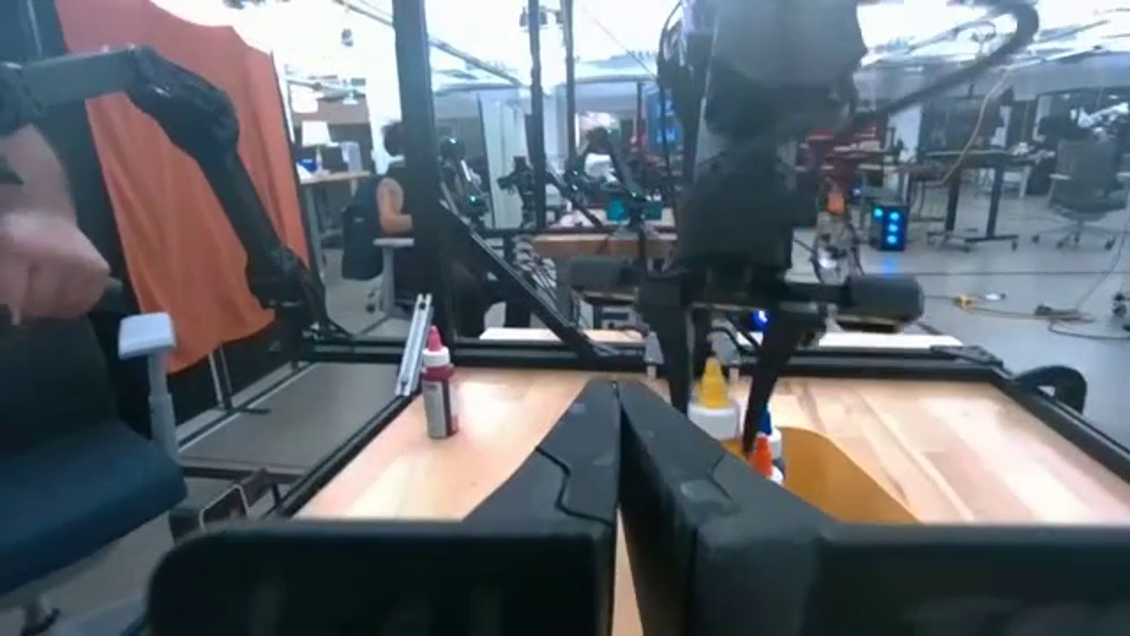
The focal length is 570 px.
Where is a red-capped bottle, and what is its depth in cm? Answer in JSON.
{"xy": [442, 412], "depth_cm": 61.9}
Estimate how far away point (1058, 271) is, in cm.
404.8
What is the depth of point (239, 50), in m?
2.671
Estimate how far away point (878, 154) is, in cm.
436.8
